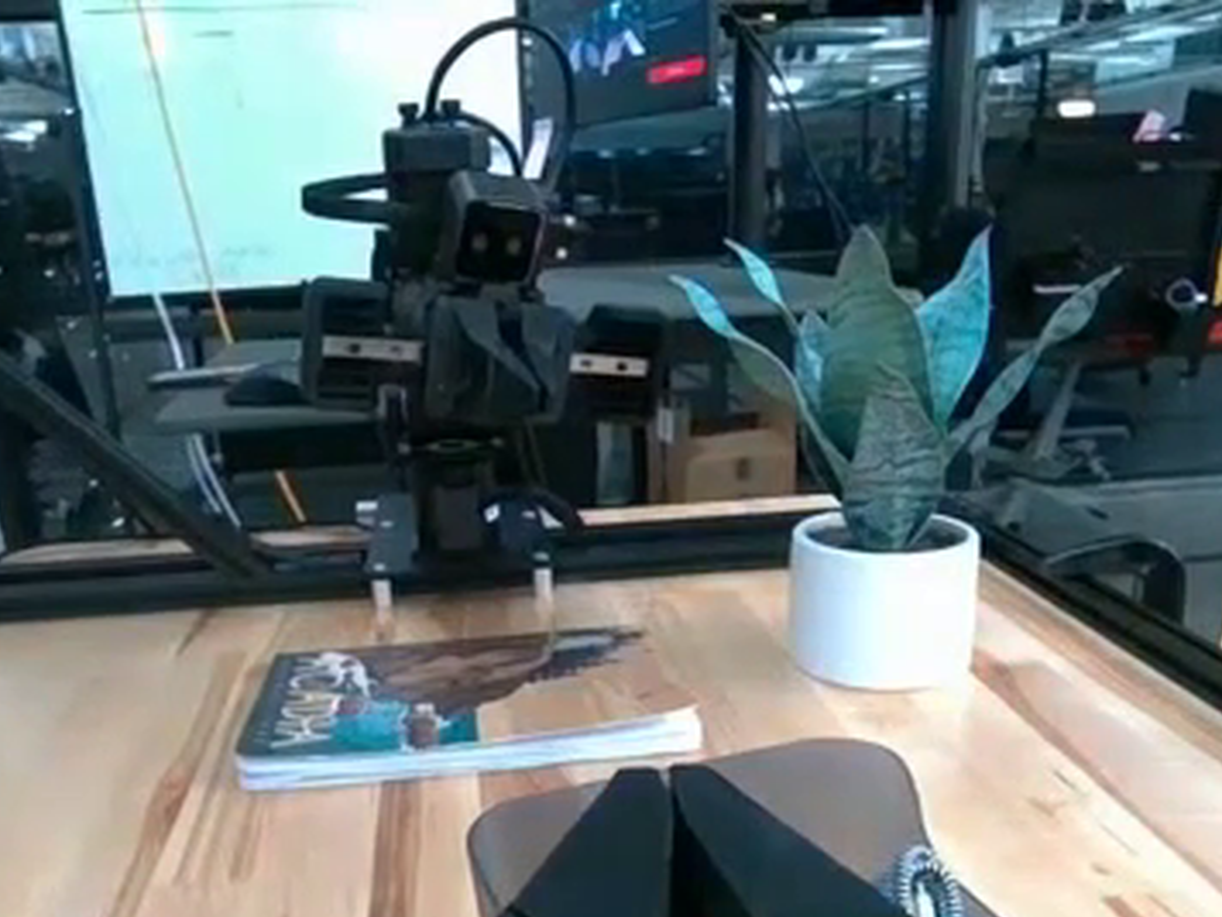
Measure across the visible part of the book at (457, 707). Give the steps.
Actual span ≈ 21.0 cm
Endpoints: (245, 725), (676, 689)
Span in the image = √((676 - 245)² + (725 - 689)²) = 433 px
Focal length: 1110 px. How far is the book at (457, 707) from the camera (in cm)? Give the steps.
Distance from the camera = focal length · actual span / span in the image = 1110 · 21.0 / 433 = 53.8 cm
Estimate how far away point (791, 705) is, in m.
0.56
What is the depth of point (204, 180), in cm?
286.3
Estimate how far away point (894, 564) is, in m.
0.55
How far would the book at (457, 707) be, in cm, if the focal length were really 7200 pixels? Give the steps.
Distance from the camera = focal length · actual span / span in the image = 7200 · 21.0 / 433 = 349.2 cm
